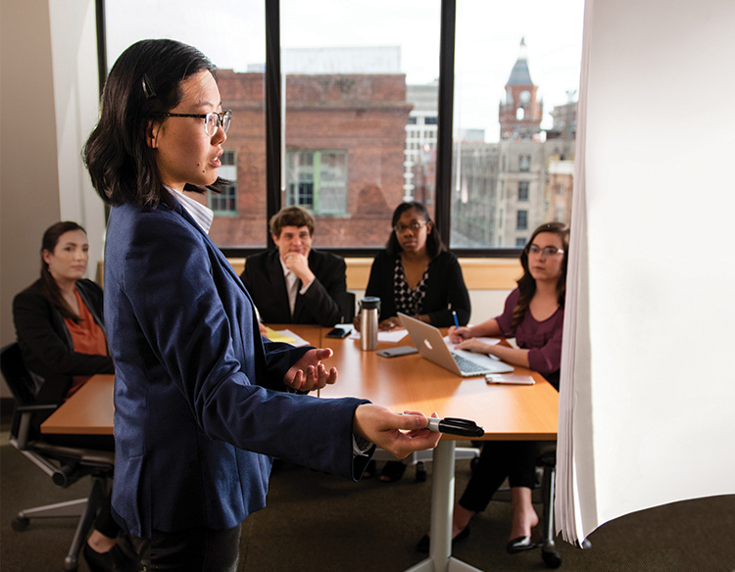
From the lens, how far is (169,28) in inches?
168

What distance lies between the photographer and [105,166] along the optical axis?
3.17 feet

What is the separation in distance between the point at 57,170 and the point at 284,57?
5.75 ft

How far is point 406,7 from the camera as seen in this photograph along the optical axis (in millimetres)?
4359

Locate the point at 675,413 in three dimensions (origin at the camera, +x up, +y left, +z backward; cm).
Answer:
(-19, -47, -91)

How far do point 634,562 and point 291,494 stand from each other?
5.08 feet

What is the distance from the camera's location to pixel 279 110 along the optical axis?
174 inches

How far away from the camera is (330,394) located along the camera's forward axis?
6.69 ft

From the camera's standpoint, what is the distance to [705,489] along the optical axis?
96 cm

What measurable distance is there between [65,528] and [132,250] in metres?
2.30

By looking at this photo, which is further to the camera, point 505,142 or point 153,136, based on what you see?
point 505,142

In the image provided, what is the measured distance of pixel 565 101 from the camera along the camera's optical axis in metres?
4.46

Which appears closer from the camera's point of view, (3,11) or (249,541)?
(249,541)

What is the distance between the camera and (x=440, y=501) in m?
2.17

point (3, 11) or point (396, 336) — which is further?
point (3, 11)

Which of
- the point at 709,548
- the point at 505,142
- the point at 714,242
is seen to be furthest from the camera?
the point at 505,142

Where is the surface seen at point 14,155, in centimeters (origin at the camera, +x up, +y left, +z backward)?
(83, 224, -381)

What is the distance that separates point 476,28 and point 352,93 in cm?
102

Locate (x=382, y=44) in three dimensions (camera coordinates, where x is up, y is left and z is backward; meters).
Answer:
(1.77, -0.11, -4.40)

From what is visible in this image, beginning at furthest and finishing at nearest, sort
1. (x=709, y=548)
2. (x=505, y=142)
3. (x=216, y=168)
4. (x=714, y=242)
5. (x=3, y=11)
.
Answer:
(x=505, y=142) → (x=3, y=11) → (x=709, y=548) → (x=216, y=168) → (x=714, y=242)

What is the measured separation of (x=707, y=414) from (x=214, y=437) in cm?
75

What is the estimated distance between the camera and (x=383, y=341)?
2.87 meters

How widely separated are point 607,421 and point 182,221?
70 centimetres
